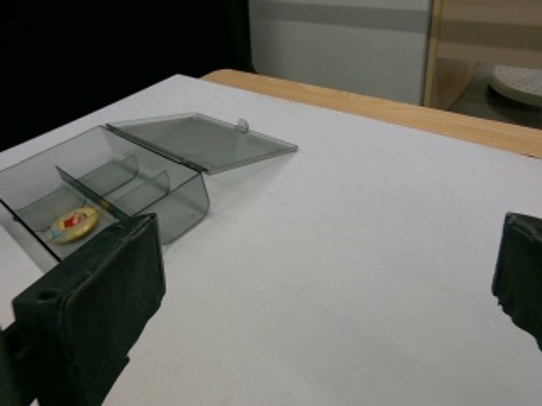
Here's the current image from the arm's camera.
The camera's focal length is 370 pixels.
Q: Depth difference? the surface at (129, 376) vs. the surface at (112, 276). No need to be exact.
A: Along the optical axis, the surface at (129, 376) is offset behind the surface at (112, 276) by 155 millimeters.
Q: Looking at this photo, what's the depth of the surface at (451, 161)? No need to be exact.
A: Along the camera's viewing axis, the surface at (451, 161) is 342 millimeters out.
Q: how far away is the surface at (368, 190) from the camera in this shot
No need to be exact.
A: Seen from the camera, the surface at (368, 190) lies at a depth of 328 millimeters.
Q: Guess how far the surface at (436, 185) is from the lens. No need to be exact.
A: The surface at (436, 185) is at a depth of 319 millimeters.
Q: How far into the scene is the surface at (478, 126), counting from the camera? No need to be exact.
A: The surface at (478, 126) sits 417 millimeters from the camera.
Q: the depth at the surface at (419, 352)? No need to be exact.
A: The surface at (419, 352) sits 206 millimeters from the camera.
